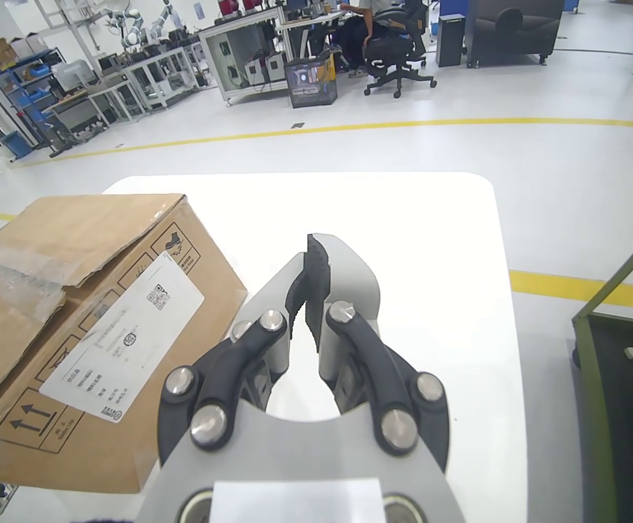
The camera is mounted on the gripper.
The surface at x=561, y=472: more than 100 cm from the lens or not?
No

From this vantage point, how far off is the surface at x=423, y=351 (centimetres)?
26.0 cm

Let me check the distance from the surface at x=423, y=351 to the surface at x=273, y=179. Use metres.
0.439 m

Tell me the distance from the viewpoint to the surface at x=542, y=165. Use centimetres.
134.4 cm

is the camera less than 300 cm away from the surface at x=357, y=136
Yes

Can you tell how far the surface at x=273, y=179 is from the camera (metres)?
0.539 m

